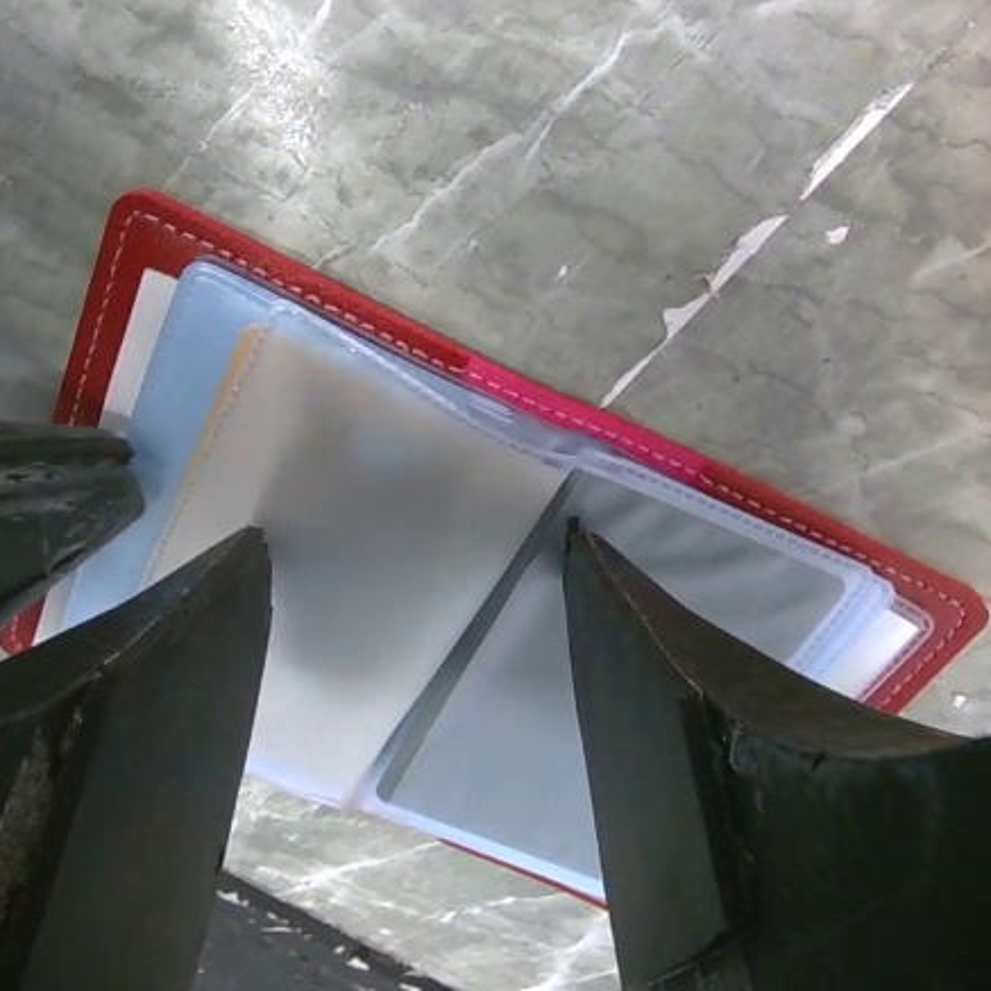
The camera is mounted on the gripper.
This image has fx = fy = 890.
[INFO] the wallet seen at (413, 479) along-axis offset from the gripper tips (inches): 0.3
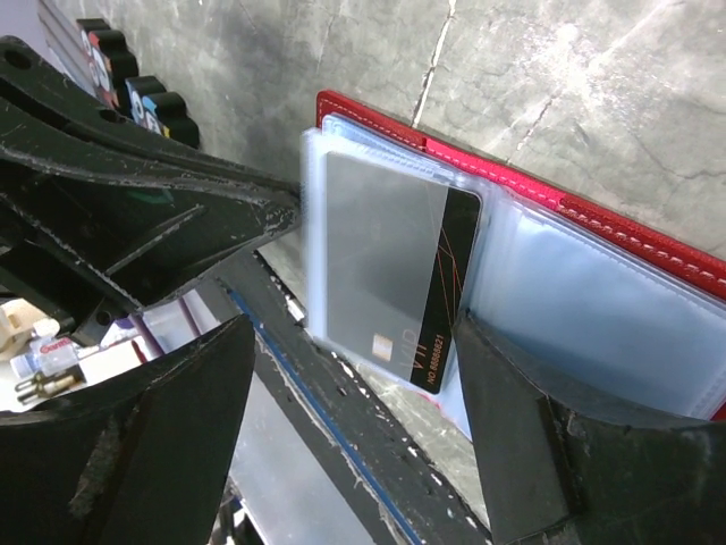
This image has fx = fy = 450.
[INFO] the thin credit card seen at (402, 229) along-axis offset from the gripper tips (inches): 0.7
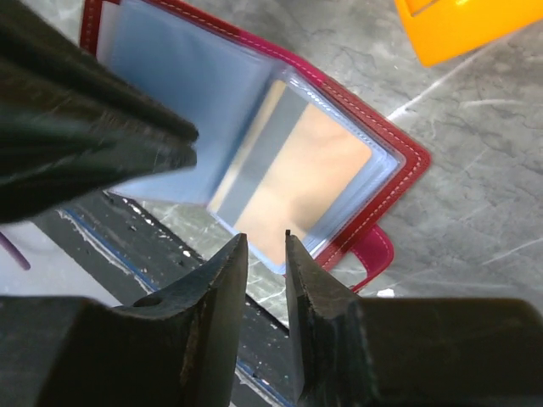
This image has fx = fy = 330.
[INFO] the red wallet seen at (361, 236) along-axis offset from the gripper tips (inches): 0.4
